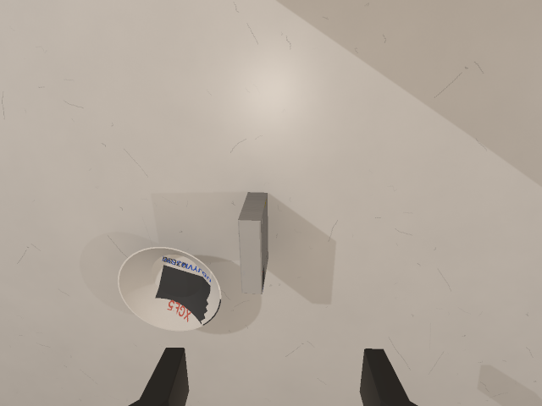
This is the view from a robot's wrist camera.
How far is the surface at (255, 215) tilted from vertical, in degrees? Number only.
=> 0
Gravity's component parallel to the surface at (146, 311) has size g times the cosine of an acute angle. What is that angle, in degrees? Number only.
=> 42
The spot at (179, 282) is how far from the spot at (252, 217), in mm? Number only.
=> 111
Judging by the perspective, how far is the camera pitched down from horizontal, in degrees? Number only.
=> 64
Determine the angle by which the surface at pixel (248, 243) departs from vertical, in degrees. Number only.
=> 90
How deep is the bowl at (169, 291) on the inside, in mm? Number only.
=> 19
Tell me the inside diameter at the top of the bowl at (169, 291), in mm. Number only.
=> 79
